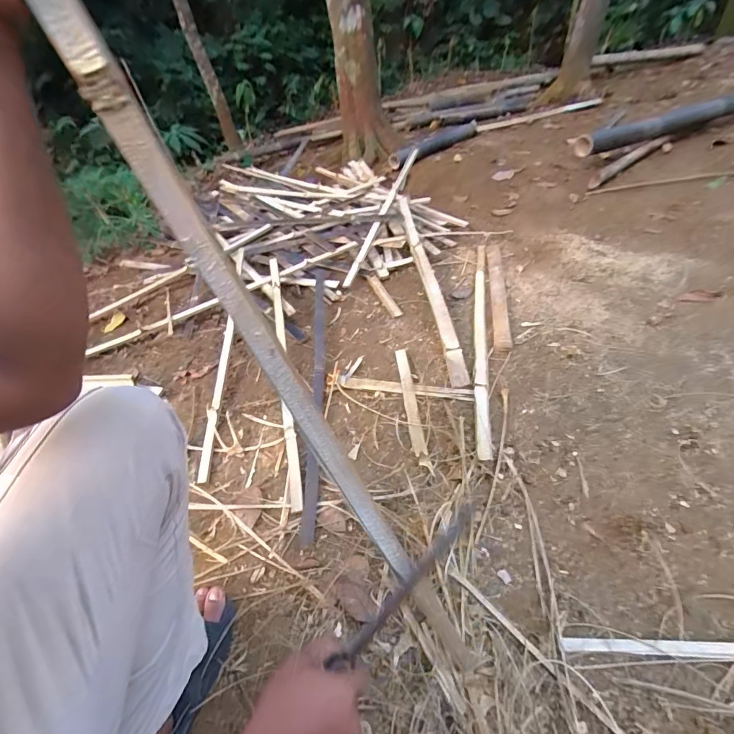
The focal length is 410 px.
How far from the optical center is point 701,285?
3.627ft

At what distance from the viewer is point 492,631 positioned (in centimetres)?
56.9

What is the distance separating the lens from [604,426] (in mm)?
817

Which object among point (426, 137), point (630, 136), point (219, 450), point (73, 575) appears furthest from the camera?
point (426, 137)

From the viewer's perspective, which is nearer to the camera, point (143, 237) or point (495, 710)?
point (495, 710)

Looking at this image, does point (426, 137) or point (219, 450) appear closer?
point (219, 450)

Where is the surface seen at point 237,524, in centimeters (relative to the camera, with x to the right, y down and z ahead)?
(-22.5, 27.4, 70.0)

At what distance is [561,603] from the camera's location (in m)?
0.60

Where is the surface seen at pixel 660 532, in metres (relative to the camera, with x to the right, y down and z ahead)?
(0.476, 0.270, 0.658)

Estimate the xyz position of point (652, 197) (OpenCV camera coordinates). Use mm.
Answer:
(1052, -624, 1513)

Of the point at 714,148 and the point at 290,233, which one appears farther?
the point at 714,148

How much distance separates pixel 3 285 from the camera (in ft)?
0.89

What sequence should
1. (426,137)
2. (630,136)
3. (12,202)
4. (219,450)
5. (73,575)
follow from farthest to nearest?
(426,137) > (630,136) > (219,450) > (73,575) > (12,202)

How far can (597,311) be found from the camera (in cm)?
107.1

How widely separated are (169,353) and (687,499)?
1220 millimetres

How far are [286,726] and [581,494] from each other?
59.5cm

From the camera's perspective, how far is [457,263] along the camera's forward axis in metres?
1.34

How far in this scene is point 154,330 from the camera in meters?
1.17

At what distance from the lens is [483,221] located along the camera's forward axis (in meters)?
1.59

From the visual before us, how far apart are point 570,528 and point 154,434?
0.65 meters

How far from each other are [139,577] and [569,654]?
550mm

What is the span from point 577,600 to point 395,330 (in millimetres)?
728

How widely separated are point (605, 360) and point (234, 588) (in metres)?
0.90
